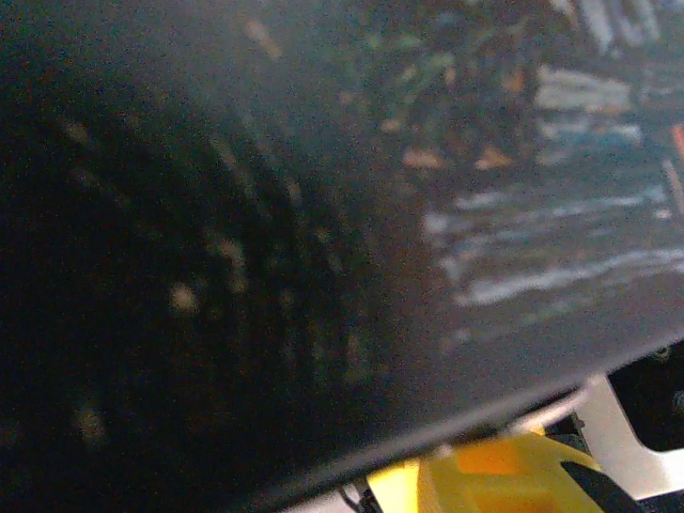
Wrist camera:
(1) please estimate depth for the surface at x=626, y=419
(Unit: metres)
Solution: The surface at x=626, y=419 sits about 0.146 metres away.
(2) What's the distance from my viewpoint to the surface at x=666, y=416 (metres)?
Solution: Maybe 0.136 metres.
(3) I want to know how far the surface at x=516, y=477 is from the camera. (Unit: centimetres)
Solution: 5.8 centimetres.
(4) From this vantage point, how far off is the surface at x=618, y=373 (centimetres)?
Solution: The depth is 14.9 centimetres.
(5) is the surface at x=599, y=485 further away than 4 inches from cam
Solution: no
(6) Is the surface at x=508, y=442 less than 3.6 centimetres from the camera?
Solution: no
